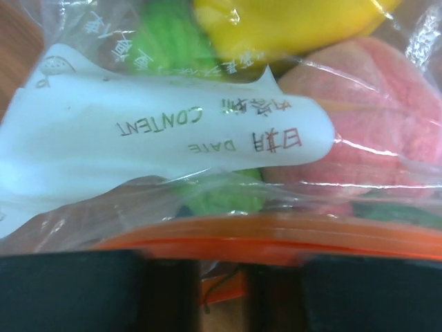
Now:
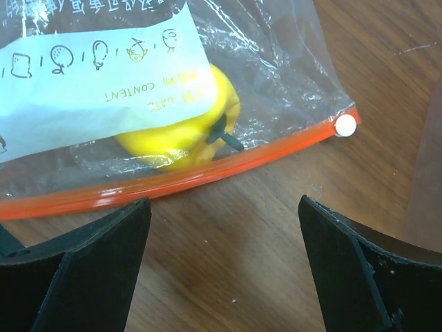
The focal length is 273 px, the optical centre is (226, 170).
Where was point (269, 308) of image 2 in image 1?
out of view
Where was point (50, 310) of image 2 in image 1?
on the gripper
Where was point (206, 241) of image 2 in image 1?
out of view
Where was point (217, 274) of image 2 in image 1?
out of view
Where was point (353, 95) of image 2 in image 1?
out of view
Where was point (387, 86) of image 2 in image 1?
out of view
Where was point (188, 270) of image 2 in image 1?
out of view
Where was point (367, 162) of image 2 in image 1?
out of view
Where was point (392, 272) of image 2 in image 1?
on the gripper
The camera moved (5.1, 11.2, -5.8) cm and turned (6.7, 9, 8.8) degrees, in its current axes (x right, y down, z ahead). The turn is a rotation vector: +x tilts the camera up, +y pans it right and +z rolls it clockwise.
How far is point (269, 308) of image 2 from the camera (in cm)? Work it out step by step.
Same point in image 1: out of view, so can't triangulate
Depth ≈ 20.4 cm
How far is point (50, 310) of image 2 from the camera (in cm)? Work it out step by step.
Same point in image 1: it moves with the camera, so can't triangulate
Depth ≈ 6.7 cm
